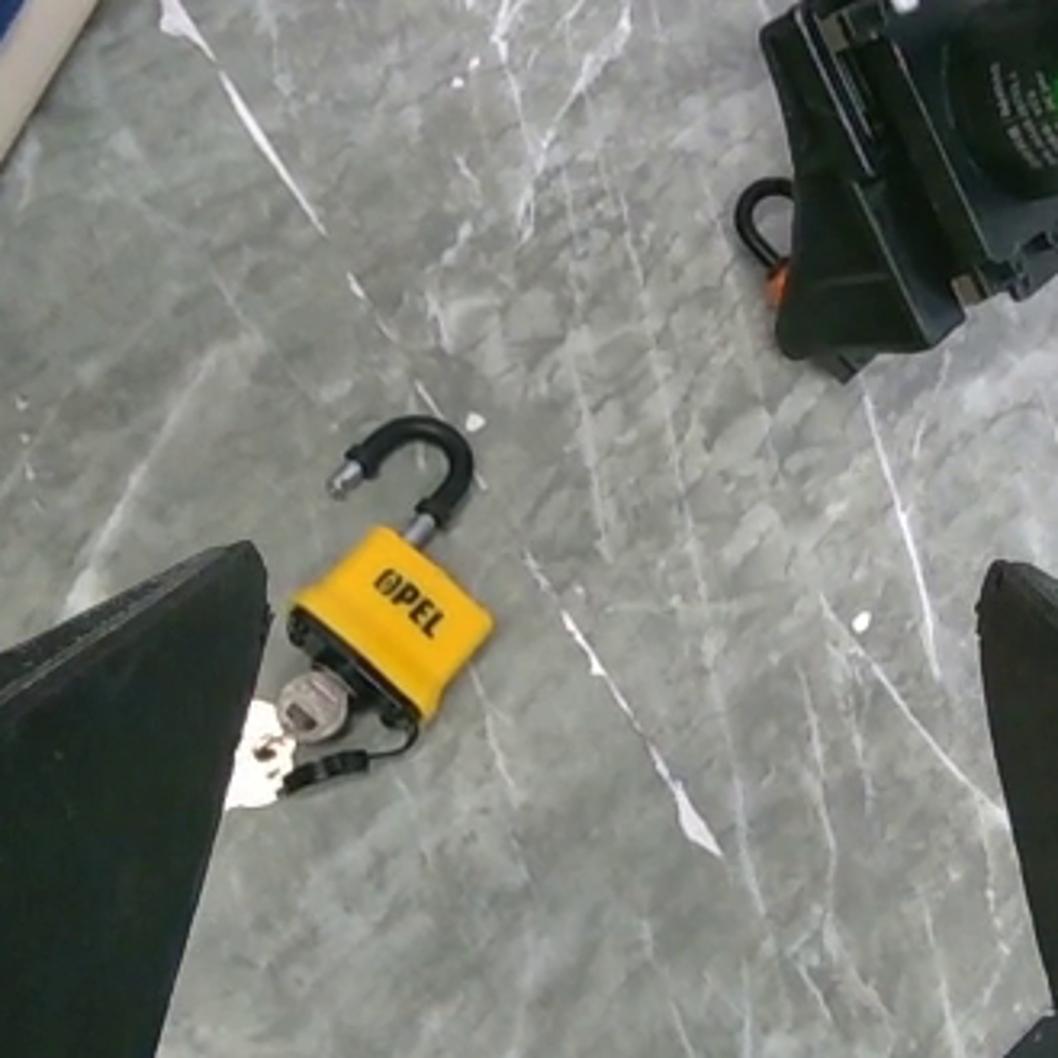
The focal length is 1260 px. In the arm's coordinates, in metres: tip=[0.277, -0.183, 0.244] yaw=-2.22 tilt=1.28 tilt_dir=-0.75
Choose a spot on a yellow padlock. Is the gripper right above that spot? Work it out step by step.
Yellow padlock: pixel (393, 622)
Where the gripper would land: (381, 778)
Gap right in the image: about -0.005 m
Gap up in the image: about 0.038 m
Image right, in the arm's axes = (cos(yaw), sin(yaw)) = (cos(-2.22), sin(-2.22)) = (-0.605, -0.797)
Image up, in the arm's axes = (-sin(yaw), cos(yaw)) = (0.797, -0.605)
Move = gap right * image right + gap up * image up = -0.005 * (-0.605, -0.797) + 0.038 * (0.797, -0.605) = (0.033, -0.019) m
Target = tip + move = (0.277, -0.183) + (0.033, -0.019) = (0.310, -0.202) m
Distance to move = sqrt(0.033^2 + (-0.019)^2) = 0.038 m
Lined up (within 0.02 m)? 0.038 >= 0.02, so no
